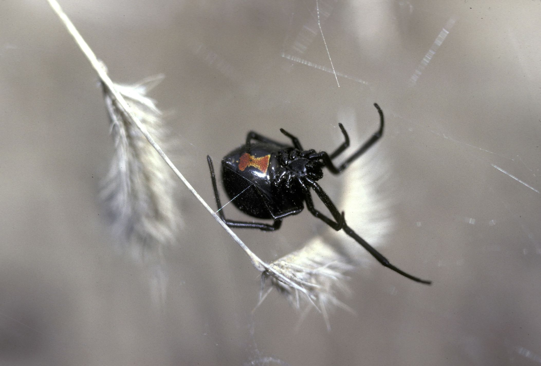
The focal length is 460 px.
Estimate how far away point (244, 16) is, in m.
0.063
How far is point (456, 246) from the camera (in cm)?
6.0
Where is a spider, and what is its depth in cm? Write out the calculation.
Position in the image: (287, 183)
Edge pixels: (208, 163), (430, 281)
Apparent size = sqrt((430 - 208)^2 + (281 - 163)^2) = 251 px
Physical size ≈ 2.8 cm
Distance from the camera = focal length * physical size / apparent size = 460 * 2.8 / 251 = 5.1 cm
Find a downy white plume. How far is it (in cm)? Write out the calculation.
Position in the image: (337, 245)
Edge pixels: (297, 308), (388, 163)
Apparent size = sqrt((388 - 297)^2 + (308 - 163)^2) = 171 px
Physical size ≈ 2.0 cm
Distance from the camera = focal length * physical size / apparent size = 460 * 2.0 / 171 = 5.4 cm
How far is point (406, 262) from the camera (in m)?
0.060
